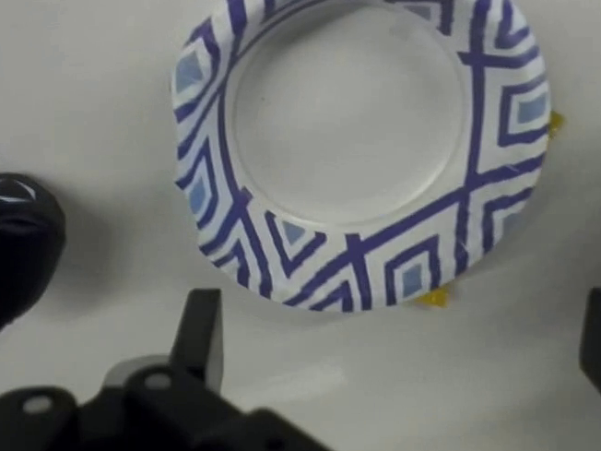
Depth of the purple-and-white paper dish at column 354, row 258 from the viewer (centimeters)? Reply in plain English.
The camera's distance to the purple-and-white paper dish at column 354, row 258 comes out to 30.2 cm.
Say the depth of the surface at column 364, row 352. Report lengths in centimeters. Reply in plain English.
The camera's distance to the surface at column 364, row 352 comes out to 35.9 cm.
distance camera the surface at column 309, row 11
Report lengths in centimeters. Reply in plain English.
Judging by eye, the surface at column 309, row 11 is 26.3 cm from the camera.
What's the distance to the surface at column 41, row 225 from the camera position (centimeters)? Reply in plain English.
The surface at column 41, row 225 lies at roughly 26.3 cm from the camera.
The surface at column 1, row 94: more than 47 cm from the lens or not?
no
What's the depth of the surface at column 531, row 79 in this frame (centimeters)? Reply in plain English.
The estimated depth of the surface at column 531, row 79 from the camera is 25.2 cm.
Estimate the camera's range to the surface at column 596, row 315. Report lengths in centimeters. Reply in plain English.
The depth of the surface at column 596, row 315 is 15.5 cm.
